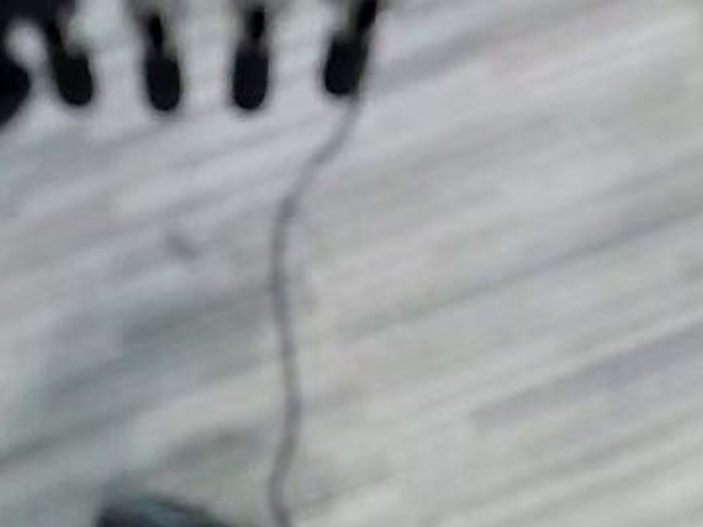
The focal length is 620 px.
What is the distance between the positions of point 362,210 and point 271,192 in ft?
0.288

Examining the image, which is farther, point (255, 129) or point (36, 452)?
point (255, 129)

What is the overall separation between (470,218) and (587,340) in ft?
0.458

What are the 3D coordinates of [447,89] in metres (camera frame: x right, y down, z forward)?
(0.092, -0.172, 0.636)

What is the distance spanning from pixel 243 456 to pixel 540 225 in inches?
13.26

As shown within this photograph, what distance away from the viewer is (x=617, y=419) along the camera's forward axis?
586mm

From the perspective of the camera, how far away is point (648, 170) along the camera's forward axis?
2.092 ft

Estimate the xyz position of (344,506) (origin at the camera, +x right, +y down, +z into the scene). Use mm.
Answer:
(-9, 200, 545)

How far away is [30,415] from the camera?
1.740 feet

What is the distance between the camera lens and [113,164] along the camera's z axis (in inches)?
23.08

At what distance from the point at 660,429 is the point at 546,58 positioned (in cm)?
34.6

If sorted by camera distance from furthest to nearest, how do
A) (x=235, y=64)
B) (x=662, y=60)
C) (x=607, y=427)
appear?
(x=662, y=60), (x=607, y=427), (x=235, y=64)

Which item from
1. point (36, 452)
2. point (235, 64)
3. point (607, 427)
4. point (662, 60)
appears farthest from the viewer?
point (662, 60)

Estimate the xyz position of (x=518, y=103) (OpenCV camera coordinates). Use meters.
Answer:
(0.156, -0.155, 0.639)

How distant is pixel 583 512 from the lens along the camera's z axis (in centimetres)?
56.7

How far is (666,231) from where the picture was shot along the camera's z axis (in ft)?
2.057

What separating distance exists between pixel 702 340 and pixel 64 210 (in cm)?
58.0

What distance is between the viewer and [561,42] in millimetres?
657

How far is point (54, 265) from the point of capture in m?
0.560

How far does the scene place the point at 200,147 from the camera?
0.599 m

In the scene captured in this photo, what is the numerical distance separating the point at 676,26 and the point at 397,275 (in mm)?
369

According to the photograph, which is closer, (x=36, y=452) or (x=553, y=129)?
(x=36, y=452)

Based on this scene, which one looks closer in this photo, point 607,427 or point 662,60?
point 607,427
